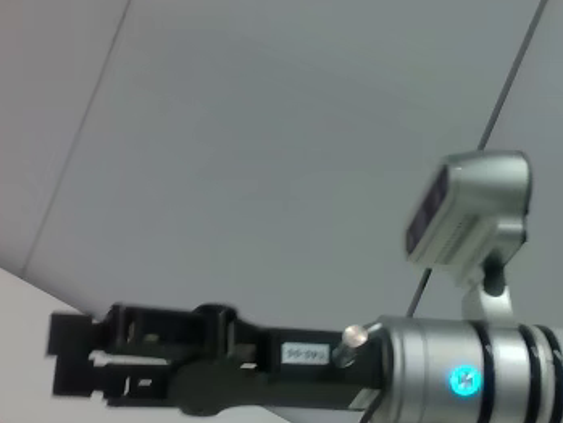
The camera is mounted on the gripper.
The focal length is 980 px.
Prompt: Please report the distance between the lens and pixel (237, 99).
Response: 920 mm

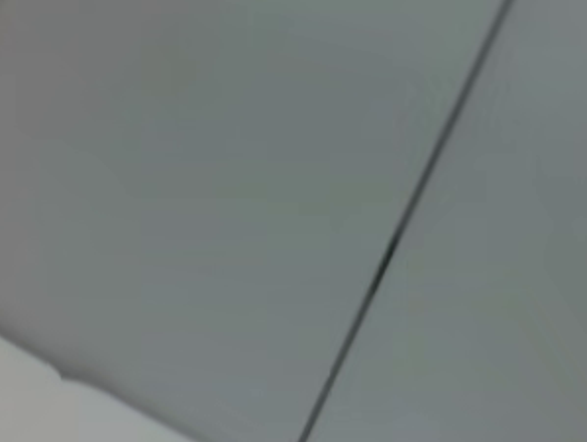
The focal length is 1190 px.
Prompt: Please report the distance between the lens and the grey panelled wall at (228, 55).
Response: 895 mm

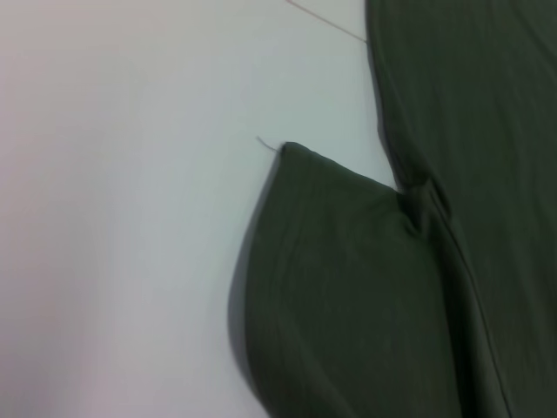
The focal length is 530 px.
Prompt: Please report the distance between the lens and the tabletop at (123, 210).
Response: 199 mm

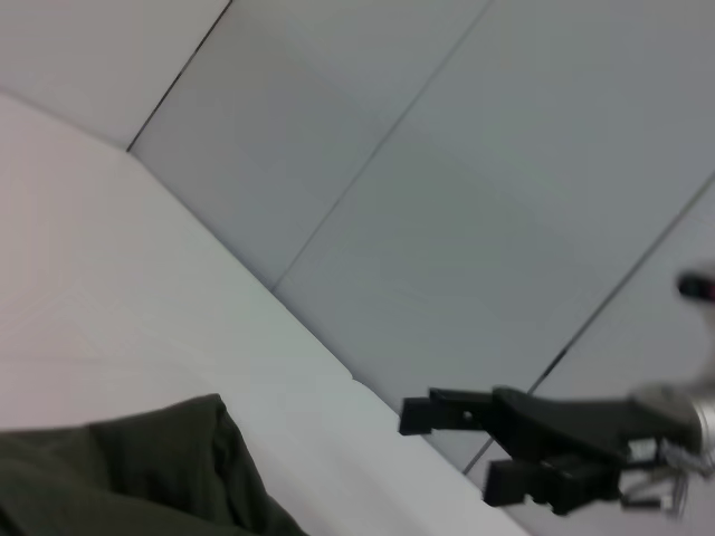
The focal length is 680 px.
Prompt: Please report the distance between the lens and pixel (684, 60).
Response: 816 mm

